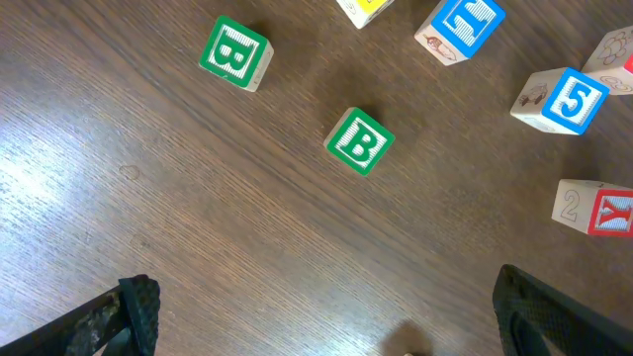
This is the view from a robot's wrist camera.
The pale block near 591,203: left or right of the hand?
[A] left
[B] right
[B] right

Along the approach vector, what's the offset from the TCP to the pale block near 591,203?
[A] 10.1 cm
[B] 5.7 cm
[A] 10.1 cm

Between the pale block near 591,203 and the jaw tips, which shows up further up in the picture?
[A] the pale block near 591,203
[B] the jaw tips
[A] the pale block near 591,203

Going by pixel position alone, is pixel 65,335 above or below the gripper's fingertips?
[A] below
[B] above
[A] below

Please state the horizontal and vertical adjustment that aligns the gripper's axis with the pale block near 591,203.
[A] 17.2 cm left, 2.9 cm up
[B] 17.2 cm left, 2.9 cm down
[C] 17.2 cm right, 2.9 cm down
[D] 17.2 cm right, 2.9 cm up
[C] 17.2 cm right, 2.9 cm down

